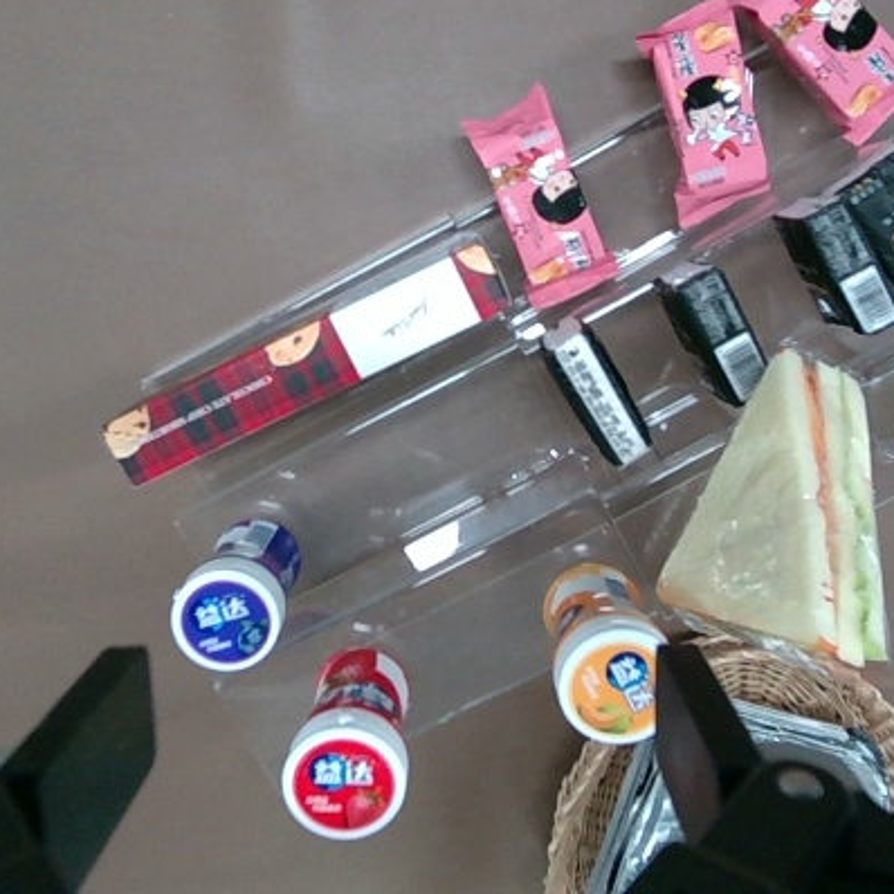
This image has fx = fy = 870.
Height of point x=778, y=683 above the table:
5.3 cm
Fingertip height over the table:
43.9 cm
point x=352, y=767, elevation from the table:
23.5 cm
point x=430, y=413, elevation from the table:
1.8 cm
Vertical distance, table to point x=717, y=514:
17.7 cm
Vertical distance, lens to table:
58.4 cm
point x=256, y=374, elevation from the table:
10.8 cm
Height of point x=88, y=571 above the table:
0.0 cm
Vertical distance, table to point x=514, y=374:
2.2 cm
